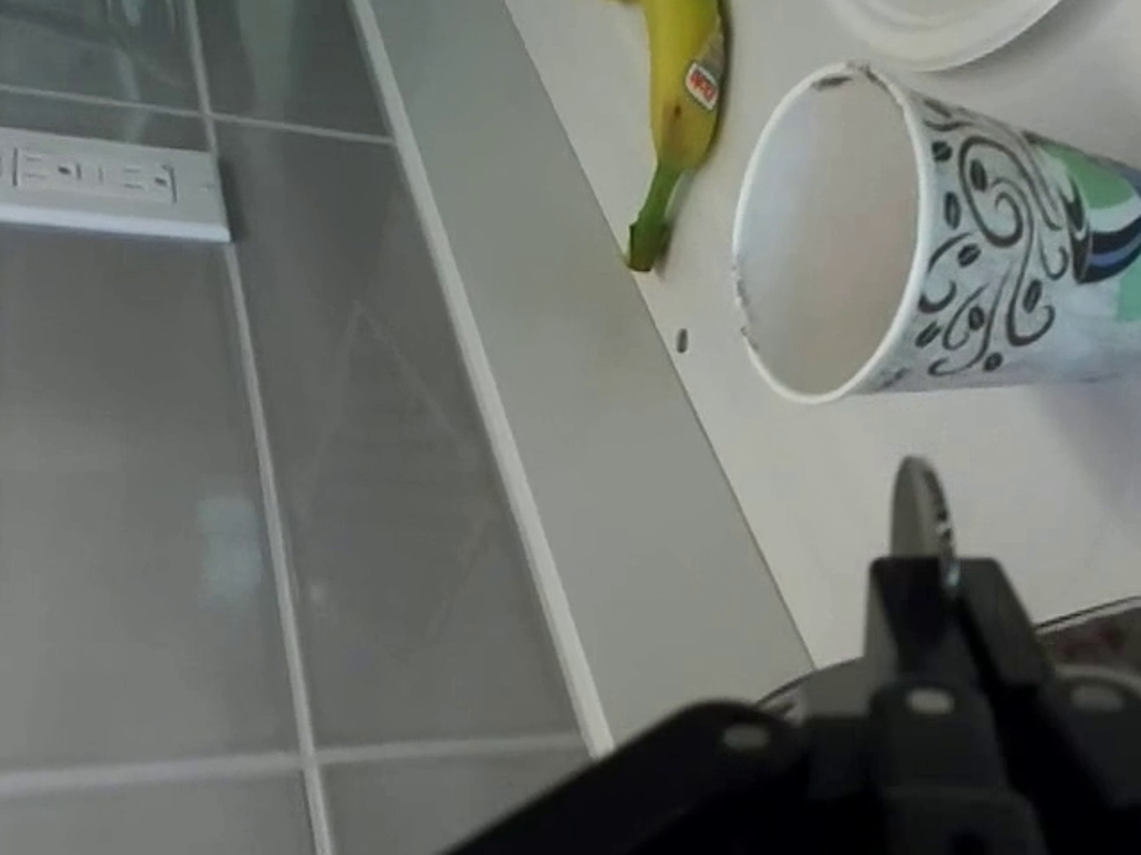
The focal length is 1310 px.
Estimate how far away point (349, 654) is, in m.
0.48
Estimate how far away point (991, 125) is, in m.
0.33
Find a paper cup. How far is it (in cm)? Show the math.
Pixel: (965, 257)
Edges: (959, 107), (983, 385)
Size in the image = sqrt((983 - 959)**2 + (385 - 107)**2) = 279 px
True size ~ 7.0 cm
Distance from the camera = focal length * true size / size in the image = 1310 * 7.0 / 279 = 32.9 cm
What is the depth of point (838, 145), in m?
0.35
